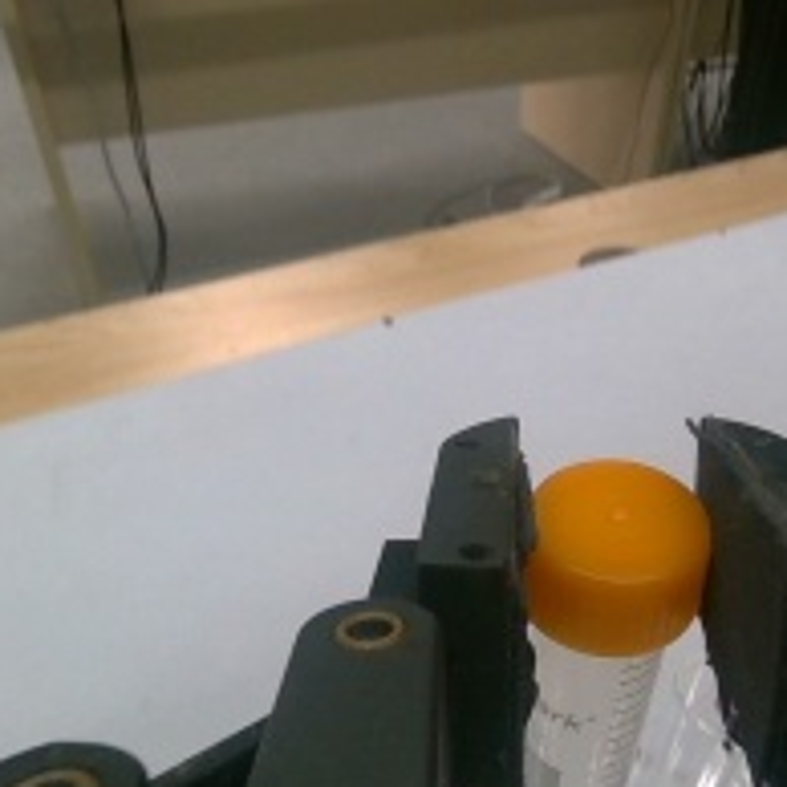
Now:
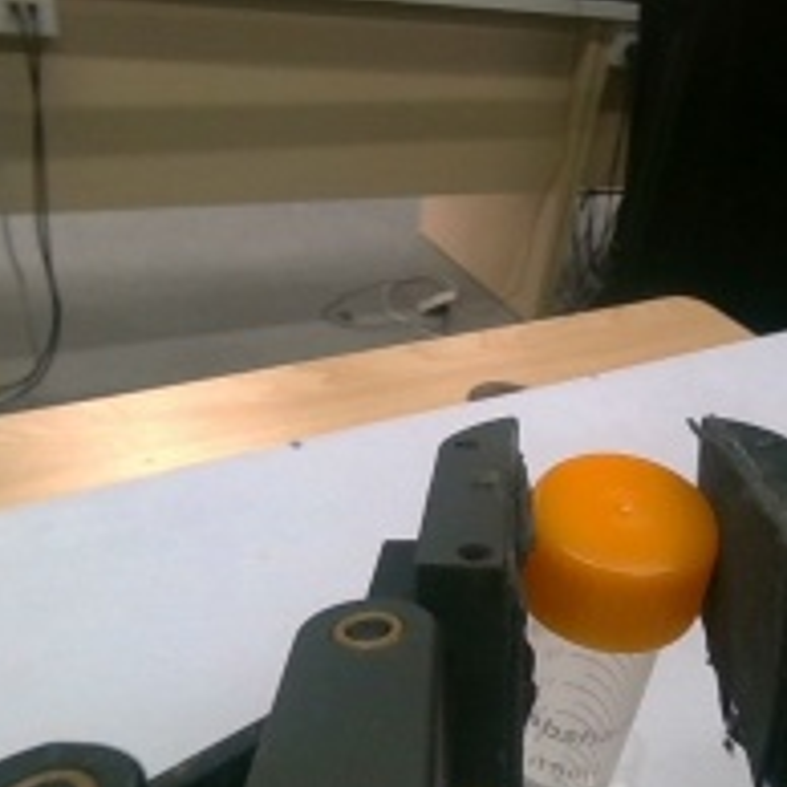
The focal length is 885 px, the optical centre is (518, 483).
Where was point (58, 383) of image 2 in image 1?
hidden
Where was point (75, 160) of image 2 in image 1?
[164, 76]
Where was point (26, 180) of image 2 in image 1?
[119, 101]
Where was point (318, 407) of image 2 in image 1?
[412, 285]
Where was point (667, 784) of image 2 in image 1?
out of view
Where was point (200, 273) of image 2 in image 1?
[300, 190]
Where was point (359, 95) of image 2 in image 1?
out of view
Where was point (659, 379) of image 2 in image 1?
out of view
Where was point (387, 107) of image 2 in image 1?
out of view
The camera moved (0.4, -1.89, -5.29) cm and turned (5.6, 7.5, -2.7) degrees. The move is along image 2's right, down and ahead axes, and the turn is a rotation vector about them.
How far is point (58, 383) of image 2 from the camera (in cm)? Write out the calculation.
Same point in image 1: hidden, so can't triangulate
Depth ~ 164.2 cm
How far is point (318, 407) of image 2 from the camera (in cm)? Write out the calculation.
Same point in image 1: (412, 285)
Lens distortion: small
Corrected for the turn = (412, 285) rotated by (-5.6, -7.5, 2.7) degrees = (302, 363)
Disparity in y = 363 - 407 = -44 px
Pixels from centre = 363 - 483 = -120 px
Depth = (focal length * move down - pixels from centre * move ahead) / disparity = (885 * (-1.89) - (-120) * (-5.29)) / (-44) = (-1672.65 - 634.8) / (-44) = -2307.45 / (-44) = 52.4 cm
